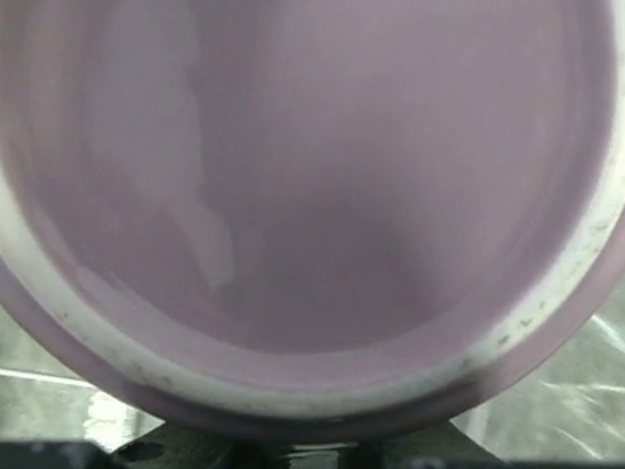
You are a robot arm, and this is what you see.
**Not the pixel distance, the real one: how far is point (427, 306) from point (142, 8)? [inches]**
1.9

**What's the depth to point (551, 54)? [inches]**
2.8

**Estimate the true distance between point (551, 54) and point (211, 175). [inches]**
1.7

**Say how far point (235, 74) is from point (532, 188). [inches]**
1.5

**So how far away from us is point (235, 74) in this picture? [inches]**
3.0

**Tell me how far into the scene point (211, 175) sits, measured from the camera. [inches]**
3.0

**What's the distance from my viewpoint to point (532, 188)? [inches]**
2.8

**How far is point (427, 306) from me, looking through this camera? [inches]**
2.9

